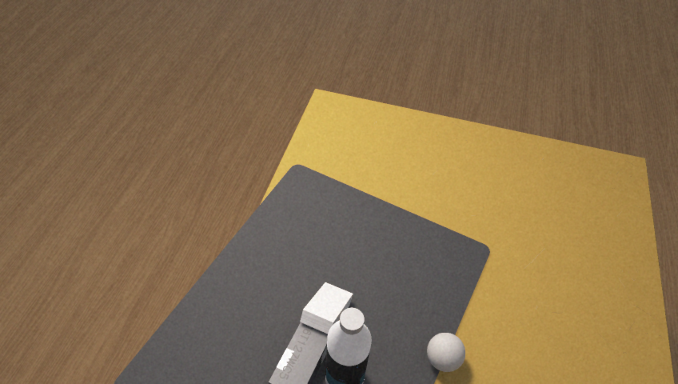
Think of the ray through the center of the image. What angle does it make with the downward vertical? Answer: Roughly 40 degrees.
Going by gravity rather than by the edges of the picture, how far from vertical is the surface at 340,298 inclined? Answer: Roughly 61 degrees.
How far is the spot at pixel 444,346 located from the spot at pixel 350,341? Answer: Roughly 182 mm.
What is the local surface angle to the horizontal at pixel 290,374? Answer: Roughly 0 degrees.
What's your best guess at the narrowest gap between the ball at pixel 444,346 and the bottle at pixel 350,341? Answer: Roughly 96 mm.
